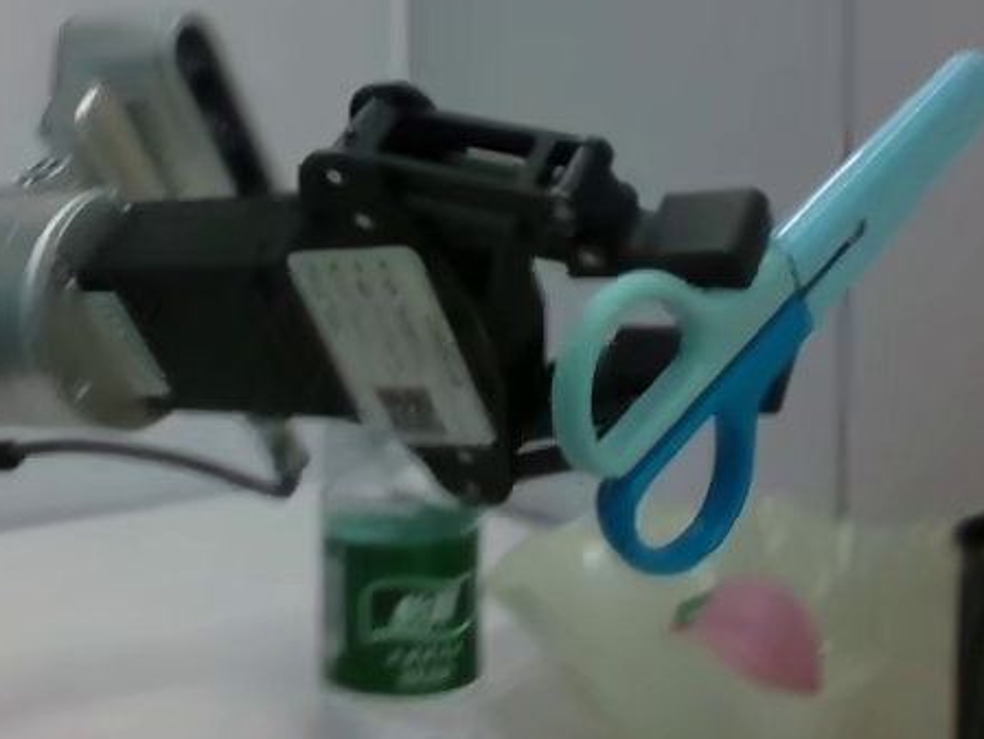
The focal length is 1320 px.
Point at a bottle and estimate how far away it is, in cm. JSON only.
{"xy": [399, 538], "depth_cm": 45.6}
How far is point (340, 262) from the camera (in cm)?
29.0
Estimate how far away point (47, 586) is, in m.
0.699
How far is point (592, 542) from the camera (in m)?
0.574
